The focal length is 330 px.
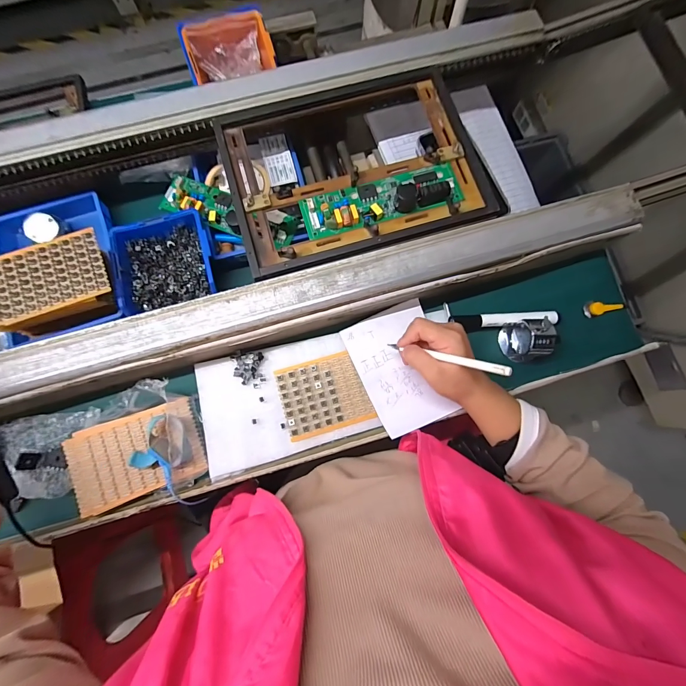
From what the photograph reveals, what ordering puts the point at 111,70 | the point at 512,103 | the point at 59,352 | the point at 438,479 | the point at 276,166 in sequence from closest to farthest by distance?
the point at 438,479 < the point at 59,352 < the point at 276,166 < the point at 512,103 < the point at 111,70

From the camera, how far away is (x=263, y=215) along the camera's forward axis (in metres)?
0.402

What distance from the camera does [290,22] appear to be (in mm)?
530

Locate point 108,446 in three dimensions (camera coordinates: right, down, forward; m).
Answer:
(-0.267, 0.117, 0.379)

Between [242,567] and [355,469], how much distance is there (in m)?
0.160

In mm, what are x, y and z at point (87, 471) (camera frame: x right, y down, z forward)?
(-284, 144, 372)

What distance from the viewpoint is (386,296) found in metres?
0.372

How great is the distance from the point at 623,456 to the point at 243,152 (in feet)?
4.940

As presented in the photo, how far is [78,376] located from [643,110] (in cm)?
127.3

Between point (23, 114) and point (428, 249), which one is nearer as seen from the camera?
point (428, 249)

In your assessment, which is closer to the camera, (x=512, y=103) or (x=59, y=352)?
(x=59, y=352)

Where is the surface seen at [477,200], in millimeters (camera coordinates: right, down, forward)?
(163, -173, 404)

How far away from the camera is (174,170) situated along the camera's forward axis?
512 mm

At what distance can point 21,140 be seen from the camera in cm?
40.7

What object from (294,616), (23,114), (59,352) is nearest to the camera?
(294,616)

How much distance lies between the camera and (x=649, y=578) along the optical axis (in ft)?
0.631

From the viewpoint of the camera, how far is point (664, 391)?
39.78 inches

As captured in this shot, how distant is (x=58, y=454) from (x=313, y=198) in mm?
429

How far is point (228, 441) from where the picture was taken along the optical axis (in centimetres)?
39.1

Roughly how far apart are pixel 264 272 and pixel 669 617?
395 mm

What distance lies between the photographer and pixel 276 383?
1.309 ft

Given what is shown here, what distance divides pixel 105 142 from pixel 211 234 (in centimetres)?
15.9
